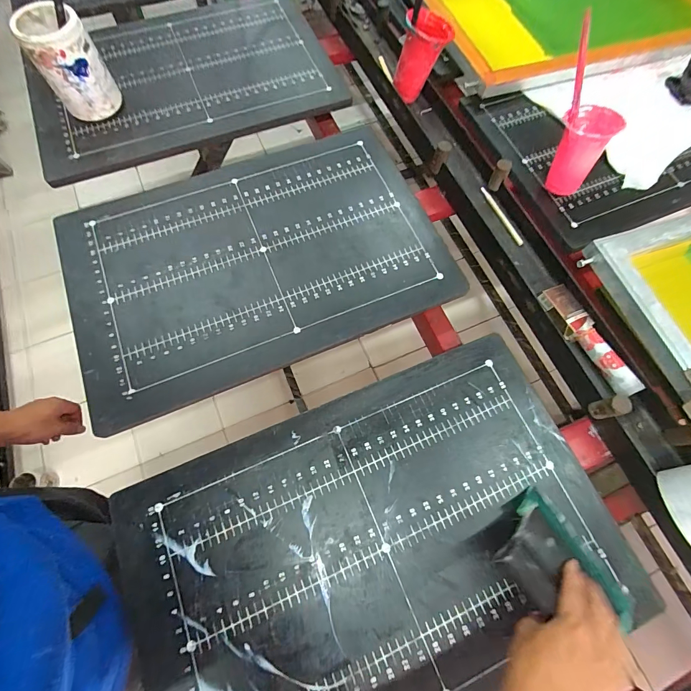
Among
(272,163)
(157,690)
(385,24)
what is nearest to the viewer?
(157,690)

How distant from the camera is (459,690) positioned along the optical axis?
0.40 metres

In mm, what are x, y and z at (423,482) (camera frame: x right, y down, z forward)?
(105, 184, 474)

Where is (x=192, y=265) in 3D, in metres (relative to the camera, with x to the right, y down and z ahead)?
(-0.253, -0.133, 0.585)

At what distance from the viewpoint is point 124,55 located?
0.82 m

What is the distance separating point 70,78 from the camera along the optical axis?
62.1cm

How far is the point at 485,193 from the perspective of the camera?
25.34 inches

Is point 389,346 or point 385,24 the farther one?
point 389,346

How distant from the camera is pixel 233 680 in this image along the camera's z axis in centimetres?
40.0

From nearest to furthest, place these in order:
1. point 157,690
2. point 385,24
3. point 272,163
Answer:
1. point 157,690
2. point 272,163
3. point 385,24

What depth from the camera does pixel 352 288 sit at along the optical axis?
0.58 m

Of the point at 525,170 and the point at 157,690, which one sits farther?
the point at 525,170

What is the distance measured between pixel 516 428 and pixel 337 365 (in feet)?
3.44

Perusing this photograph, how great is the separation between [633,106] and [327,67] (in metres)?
0.69

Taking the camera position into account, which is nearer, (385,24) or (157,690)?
(157,690)

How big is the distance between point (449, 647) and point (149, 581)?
1.208 feet

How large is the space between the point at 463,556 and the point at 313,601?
0.19m

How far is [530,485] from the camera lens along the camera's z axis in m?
0.48

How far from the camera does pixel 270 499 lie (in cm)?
46.3

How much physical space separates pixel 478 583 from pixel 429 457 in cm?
15.8

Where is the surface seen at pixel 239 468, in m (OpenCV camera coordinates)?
(-0.143, 0.166, 0.476)

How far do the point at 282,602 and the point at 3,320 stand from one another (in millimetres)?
1855

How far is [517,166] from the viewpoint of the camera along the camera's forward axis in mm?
693
